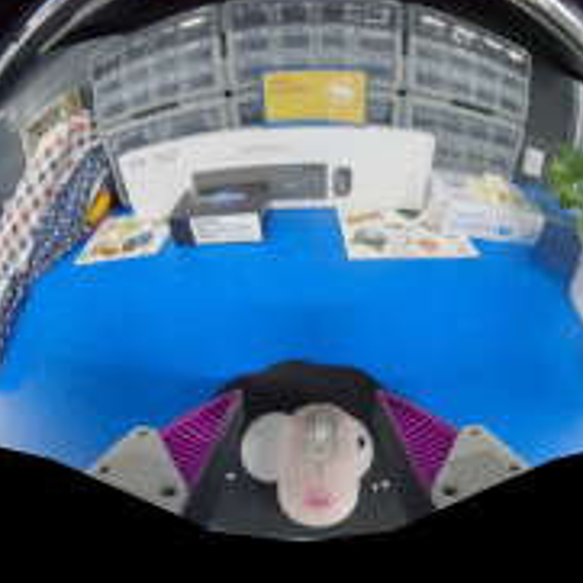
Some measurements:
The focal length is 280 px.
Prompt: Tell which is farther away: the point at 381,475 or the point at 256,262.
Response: the point at 256,262

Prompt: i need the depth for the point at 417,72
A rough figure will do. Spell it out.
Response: thirty-two centimetres

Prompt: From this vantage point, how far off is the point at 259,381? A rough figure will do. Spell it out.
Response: twenty-five centimetres

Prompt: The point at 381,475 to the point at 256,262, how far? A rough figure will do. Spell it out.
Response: twenty-nine centimetres

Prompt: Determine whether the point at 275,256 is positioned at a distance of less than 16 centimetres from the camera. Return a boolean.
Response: false

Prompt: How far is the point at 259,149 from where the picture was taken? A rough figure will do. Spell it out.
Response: thirty-nine centimetres

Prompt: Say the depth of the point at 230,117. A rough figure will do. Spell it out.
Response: forty centimetres

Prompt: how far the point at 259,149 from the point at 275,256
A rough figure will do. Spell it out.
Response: seventeen centimetres

